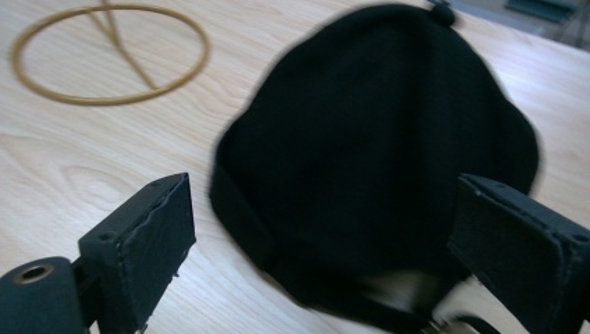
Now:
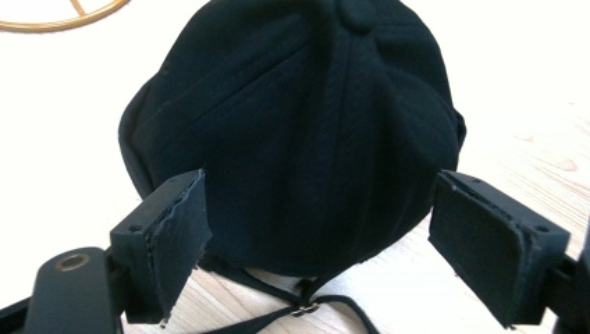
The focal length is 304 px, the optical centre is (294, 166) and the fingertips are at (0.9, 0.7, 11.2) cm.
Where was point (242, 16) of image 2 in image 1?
[334, 40]
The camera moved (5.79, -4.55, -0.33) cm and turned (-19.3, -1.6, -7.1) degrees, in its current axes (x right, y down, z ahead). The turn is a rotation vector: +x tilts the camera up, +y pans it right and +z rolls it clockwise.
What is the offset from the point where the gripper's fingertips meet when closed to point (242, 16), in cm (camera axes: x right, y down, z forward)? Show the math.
Same point in image 1: (334, 40)
Lens distortion: small
Corrected for the turn = (334, 40) rotated by (19.3, 1.6, 7.1) degrees = (380, -98)
Shift in x = 380 - 242 = 138 px
Pixels from centre = 380 - 294 = 86 px
Depth = (focal length * move right - pixels from centre * move ahead) / shift = (304 * 5.79 - 86 * (-0.33)) / 138 = (1760.16 - (-28.38)) / 138 = 1788.54 / 138 = 13.0 cm
Right of the camera = (x - centre x) * depth / focal length = (242 - 294) * 13.0 / 304 = -2.2 cm
Down from the camera = (y - centre y) * depth / focal length = (16 - 166) * 13.0 / 304 = -6.4 cm
Offset = (right, down, depth) - fingertips = (-2.2, -6.4, 13.0) - (0.9, 0.7, 11.2) = (-3.1, -7.1, 1.8) cm
Between the fingers? no
